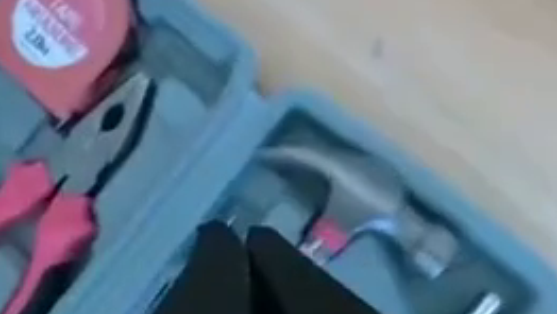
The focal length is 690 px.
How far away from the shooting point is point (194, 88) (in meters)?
0.286

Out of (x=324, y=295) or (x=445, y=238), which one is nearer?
(x=324, y=295)

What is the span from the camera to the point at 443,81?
277 millimetres

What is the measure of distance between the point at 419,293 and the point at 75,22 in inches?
7.00

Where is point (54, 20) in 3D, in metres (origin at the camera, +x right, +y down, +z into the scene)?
(-0.097, -0.059, 0.289)

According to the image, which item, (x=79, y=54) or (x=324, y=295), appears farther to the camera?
(x=79, y=54)

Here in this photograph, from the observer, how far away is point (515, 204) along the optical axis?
267 millimetres

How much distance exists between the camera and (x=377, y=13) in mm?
284

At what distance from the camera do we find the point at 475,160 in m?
0.271

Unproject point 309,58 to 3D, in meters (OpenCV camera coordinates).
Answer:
(0.012, -0.040, 0.284)

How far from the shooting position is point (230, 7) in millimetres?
291

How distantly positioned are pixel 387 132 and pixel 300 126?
3.4 cm

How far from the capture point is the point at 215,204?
274mm

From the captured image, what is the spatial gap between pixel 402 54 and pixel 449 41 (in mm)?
18

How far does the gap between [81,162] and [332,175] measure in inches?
4.06

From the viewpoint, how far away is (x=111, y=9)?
28.8 centimetres

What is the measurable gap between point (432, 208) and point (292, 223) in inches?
2.07

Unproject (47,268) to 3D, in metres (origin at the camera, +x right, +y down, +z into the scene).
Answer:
(-0.093, 0.045, 0.268)

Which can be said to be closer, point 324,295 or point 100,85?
point 324,295

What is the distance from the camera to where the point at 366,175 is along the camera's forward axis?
10.60 inches

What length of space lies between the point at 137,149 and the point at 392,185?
0.103 meters
